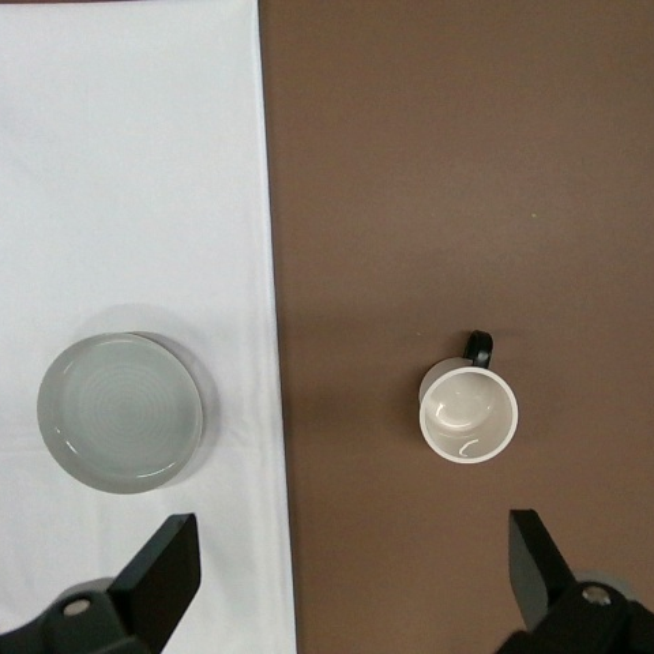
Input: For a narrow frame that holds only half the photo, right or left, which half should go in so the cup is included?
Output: Right
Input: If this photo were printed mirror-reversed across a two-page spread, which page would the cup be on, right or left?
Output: Left
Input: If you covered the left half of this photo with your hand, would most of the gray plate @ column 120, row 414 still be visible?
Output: No
